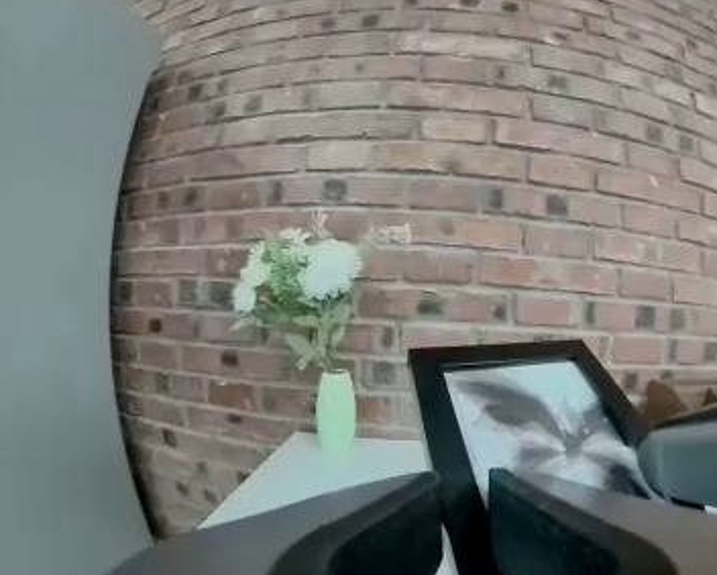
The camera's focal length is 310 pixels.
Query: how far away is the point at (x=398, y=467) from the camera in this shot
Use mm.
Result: Roughly 380mm
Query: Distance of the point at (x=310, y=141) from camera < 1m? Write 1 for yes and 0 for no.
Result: 1
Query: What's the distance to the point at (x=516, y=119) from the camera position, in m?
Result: Roughly 0.436m
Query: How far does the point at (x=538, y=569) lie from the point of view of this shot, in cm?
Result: Roughly 5.5cm
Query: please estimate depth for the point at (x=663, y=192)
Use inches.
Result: Roughly 14.1in
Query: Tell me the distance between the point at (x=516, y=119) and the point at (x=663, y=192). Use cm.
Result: Roughly 29.6cm
